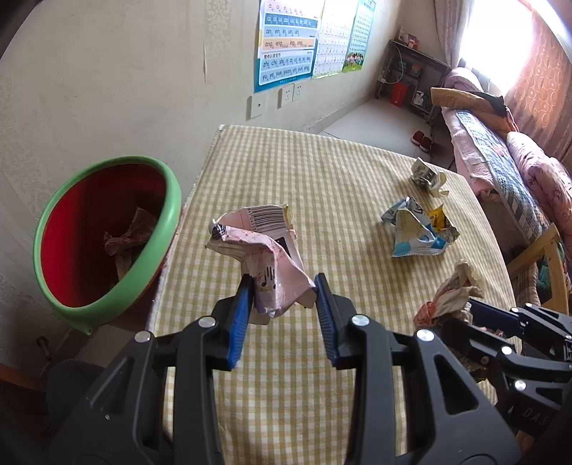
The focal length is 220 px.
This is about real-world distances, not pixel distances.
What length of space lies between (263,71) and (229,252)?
710mm

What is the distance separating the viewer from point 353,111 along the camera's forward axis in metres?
1.582

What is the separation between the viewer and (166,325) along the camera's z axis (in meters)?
0.166

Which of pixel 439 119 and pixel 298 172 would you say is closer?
pixel 298 172

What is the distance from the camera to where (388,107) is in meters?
1.860

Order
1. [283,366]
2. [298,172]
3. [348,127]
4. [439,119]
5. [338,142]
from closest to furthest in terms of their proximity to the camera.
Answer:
[283,366] → [298,172] → [338,142] → [348,127] → [439,119]

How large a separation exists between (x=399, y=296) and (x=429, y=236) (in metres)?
0.081

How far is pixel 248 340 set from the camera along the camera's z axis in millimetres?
171

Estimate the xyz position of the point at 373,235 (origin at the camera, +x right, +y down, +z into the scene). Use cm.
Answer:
(10.9, 1.3, 25.7)

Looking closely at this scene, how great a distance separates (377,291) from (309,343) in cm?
9.2

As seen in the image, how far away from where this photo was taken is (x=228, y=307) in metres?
0.092

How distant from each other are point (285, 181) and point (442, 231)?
231 millimetres

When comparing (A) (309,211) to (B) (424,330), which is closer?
(B) (424,330)

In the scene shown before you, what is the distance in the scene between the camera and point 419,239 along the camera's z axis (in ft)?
0.740

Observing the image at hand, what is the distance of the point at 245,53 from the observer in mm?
487

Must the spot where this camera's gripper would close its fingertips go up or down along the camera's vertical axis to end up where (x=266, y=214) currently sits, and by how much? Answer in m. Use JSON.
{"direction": "up", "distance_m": 0.041}

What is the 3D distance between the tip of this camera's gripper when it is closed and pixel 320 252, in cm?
11.1

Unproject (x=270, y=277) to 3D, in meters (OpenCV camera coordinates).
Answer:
(-0.007, 0.026, 0.106)

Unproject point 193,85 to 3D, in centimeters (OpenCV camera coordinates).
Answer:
(-22.7, -34.4, 43.1)

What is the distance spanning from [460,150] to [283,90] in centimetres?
74.0

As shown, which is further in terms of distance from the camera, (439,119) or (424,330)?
(439,119)

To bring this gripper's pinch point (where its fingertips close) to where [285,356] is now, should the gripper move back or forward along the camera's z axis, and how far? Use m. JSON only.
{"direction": "forward", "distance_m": 0.035}

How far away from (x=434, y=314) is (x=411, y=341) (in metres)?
0.062

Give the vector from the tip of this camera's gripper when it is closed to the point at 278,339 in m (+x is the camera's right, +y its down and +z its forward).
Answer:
(-0.005, 0.066, 0.044)

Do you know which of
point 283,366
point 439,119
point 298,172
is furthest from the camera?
point 439,119

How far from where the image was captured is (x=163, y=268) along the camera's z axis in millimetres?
198

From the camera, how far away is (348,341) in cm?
7.0
